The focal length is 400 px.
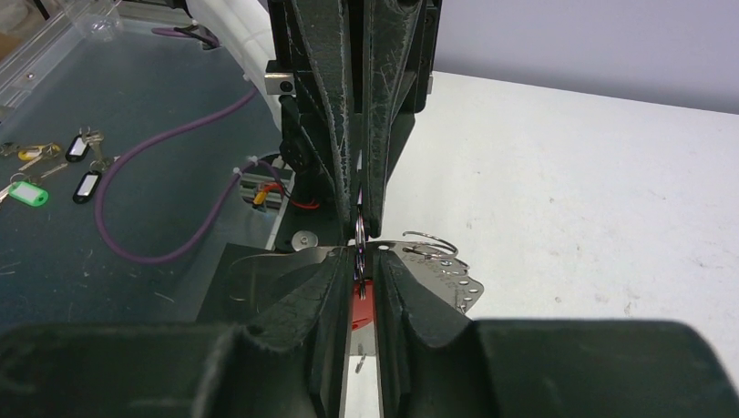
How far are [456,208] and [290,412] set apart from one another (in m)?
0.455

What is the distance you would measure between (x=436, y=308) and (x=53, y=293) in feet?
1.568

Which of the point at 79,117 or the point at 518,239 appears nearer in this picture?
the point at 518,239

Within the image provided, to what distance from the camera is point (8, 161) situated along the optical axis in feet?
1.646

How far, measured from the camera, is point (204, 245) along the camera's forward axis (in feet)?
1.475

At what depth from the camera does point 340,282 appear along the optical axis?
0.366ft

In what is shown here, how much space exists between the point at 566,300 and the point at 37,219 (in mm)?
611

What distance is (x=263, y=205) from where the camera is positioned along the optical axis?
1.559ft

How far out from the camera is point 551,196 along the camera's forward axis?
1.675 ft

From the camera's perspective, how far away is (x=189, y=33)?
0.630 m

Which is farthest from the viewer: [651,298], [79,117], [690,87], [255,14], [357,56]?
[690,87]

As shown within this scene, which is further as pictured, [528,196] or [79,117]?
[79,117]

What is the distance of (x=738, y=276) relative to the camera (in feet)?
1.495

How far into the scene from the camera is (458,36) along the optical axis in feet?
1.992

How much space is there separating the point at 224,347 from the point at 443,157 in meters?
0.525

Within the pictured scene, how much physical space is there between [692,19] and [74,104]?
34.29 inches

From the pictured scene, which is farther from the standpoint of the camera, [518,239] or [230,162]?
[230,162]

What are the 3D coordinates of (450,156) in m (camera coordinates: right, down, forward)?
(0.111, -0.072, 0.541)

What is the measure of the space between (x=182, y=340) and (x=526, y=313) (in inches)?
17.33

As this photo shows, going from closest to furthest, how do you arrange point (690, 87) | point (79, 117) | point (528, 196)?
1. point (528, 196)
2. point (79, 117)
3. point (690, 87)

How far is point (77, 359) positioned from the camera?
0.105 feet

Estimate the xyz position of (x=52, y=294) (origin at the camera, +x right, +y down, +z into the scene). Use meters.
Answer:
(-0.332, 0.090, 0.410)

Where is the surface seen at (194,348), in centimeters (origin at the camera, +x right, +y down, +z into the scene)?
(-1.5, 1.2, 3.3)
